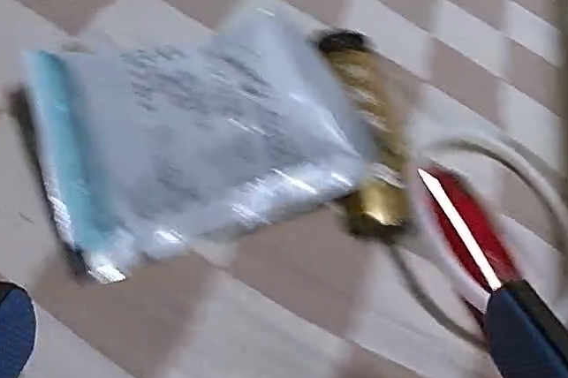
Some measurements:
(1) Which horizontal direction in the image must a gripper holding the gold tube go to deliver it to the pale blue packet @ (182, 137), right or left? Answer in JSON.
Solution: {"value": "left"}
(2) If a crop box centered on the gold tube were slid until it was centered on the pale blue packet @ (182, 137), would it slide left or right? Answer in JSON.
Solution: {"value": "left"}
